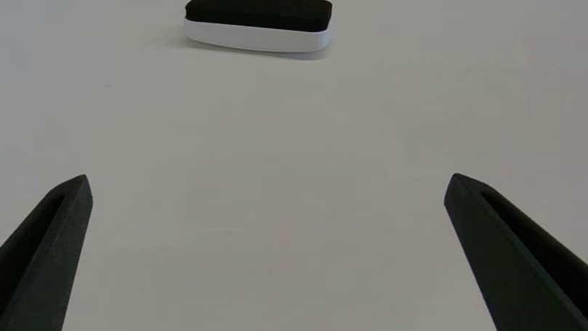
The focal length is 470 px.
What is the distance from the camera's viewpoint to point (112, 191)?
0.26 meters

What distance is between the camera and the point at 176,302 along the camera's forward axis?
0.666ft

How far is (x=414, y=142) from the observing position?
0.32 m

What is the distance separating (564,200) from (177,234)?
0.22m

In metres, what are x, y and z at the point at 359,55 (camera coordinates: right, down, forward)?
(0.055, -0.096, 0.433)

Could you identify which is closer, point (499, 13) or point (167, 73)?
point (167, 73)

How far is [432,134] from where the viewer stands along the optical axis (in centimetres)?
33.1

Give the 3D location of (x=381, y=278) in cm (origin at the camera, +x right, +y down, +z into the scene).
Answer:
(4.1, 5.4, 22.5)

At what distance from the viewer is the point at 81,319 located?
19.1 cm

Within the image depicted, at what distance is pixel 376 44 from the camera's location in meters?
0.46

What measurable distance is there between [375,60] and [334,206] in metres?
0.20

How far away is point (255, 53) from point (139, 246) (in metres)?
0.24

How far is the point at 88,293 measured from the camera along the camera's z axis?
203 millimetres

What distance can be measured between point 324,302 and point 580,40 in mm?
411

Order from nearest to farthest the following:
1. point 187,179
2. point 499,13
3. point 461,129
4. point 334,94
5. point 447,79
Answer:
point 187,179, point 461,129, point 334,94, point 447,79, point 499,13

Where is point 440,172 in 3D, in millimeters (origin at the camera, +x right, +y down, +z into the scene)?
(87, 5, 297)

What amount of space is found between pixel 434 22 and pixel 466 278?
347mm

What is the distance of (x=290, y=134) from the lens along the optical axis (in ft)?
1.06

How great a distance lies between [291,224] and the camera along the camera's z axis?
0.25 metres

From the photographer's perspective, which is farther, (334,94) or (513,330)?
(334,94)

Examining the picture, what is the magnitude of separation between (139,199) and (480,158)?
0.691ft

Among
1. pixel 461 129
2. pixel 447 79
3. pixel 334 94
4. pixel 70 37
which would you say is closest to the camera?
pixel 461 129

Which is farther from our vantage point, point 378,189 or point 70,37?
point 70,37
